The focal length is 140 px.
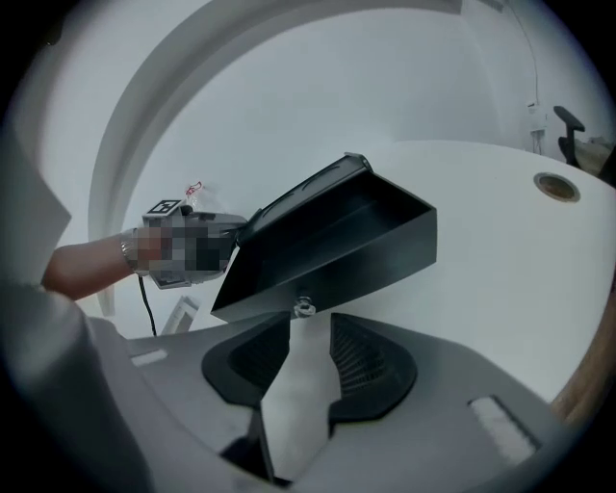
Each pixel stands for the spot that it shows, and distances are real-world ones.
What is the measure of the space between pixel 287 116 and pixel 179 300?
109.0 centimetres

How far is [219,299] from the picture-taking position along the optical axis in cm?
14.9

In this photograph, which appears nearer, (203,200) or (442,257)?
(442,257)

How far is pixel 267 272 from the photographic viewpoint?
0.711ft

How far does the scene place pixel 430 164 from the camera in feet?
0.677

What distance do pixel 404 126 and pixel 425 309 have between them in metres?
0.621

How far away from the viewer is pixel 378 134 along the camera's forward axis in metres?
0.406

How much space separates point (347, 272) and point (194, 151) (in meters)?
0.615

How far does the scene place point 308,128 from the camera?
0.391 m

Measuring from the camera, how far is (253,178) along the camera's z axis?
0.459 meters

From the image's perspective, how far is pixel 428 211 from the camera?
7.5 cm

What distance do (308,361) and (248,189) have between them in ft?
1.705

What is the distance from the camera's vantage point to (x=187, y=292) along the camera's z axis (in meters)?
0.706

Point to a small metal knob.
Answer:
(305, 307)

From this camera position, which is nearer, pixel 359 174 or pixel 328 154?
pixel 359 174

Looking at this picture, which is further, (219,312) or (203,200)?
(203,200)

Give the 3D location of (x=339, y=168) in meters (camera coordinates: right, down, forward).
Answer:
(0.048, -0.124, 0.218)

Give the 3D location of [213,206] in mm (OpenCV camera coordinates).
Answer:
(-359, -140, 476)
